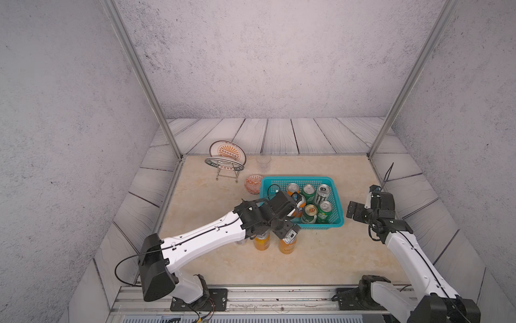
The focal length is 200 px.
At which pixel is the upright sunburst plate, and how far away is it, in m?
(224, 148), 1.055 m
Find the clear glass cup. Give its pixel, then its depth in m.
(264, 160), 1.091 m
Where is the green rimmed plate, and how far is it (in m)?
(220, 162), 1.026 m
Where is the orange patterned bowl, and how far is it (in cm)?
(252, 183), 107.3 cm
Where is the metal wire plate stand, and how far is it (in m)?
(232, 170), 1.087 m
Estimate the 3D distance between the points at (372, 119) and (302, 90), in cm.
43.2
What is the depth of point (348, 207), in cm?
77.9
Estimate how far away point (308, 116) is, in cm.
106.6
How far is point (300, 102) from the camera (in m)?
1.01
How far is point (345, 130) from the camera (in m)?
1.14
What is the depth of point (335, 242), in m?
0.89
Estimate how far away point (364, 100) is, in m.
1.00
